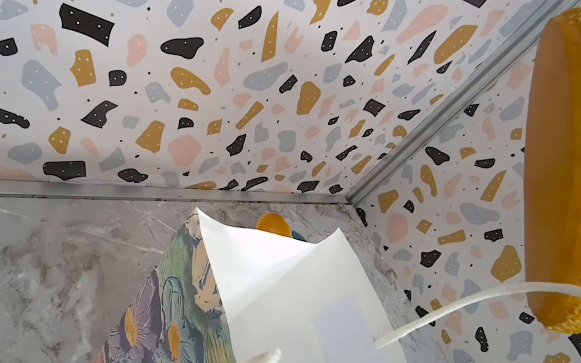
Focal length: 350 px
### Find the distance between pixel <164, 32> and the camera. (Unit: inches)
Close to 16 inches.

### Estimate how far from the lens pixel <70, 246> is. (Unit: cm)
Depth: 38 centimetres.

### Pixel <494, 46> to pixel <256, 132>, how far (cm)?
Just about 44 centimetres.

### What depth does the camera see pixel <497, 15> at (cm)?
Around 69 centimetres.

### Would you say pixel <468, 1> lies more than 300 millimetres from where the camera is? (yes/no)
yes

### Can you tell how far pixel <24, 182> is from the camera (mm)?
400 millimetres from the camera.

